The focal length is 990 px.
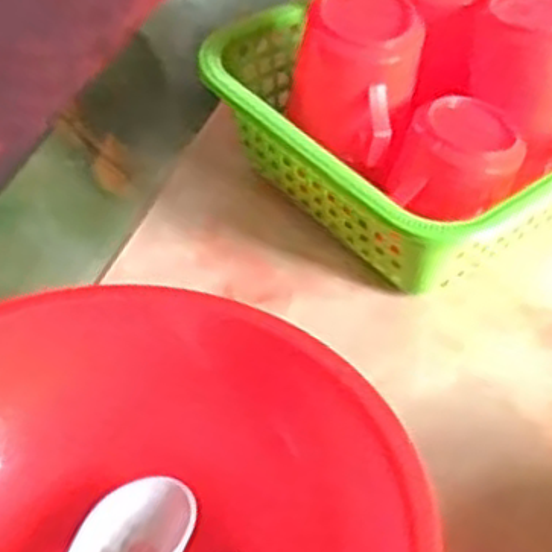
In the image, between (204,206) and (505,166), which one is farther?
(204,206)

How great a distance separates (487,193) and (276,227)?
13.5 centimetres

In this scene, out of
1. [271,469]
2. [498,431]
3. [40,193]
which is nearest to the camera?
[271,469]

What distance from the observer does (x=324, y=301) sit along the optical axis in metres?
0.567

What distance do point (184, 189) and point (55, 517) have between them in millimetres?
255

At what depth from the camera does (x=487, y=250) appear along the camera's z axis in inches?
22.98

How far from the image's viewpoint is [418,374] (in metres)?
0.529

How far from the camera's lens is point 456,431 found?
50.5 cm

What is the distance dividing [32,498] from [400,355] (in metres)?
0.211

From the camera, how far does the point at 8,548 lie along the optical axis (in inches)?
17.07

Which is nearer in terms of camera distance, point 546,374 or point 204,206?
point 546,374

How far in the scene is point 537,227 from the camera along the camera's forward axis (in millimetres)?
605

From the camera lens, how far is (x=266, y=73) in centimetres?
63.9

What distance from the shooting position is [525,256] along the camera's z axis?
0.590 meters

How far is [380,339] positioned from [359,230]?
0.063 meters

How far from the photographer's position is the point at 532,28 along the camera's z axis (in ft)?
1.834

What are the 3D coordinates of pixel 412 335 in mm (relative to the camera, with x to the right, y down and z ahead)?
(76, 33, 551)

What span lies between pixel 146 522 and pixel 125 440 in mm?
39

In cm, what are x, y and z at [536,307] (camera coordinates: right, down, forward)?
(15.0, 1.9, 57.1)

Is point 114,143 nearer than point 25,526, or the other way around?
point 25,526

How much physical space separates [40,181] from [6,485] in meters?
0.239

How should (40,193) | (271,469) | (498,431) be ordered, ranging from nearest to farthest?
(271,469) → (498,431) → (40,193)

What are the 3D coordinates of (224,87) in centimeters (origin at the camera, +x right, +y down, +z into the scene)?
(-2.9, -10.5, 56.9)
